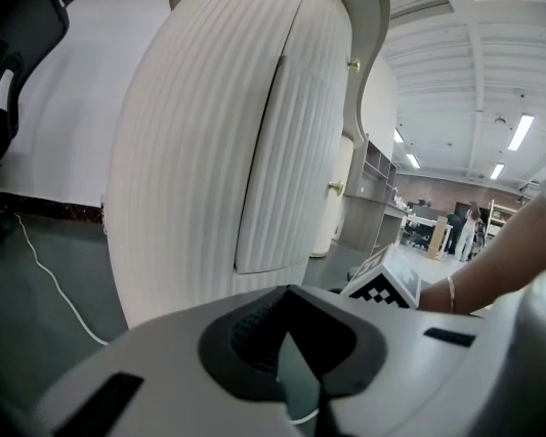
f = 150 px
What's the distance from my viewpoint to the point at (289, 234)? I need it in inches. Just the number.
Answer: 6.5
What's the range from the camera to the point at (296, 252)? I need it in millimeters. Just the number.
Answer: 182
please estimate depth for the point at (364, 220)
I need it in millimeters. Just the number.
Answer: 1163
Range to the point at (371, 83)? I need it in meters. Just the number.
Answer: 1.180
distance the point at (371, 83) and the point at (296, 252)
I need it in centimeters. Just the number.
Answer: 213.1
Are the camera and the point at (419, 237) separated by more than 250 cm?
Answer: Yes
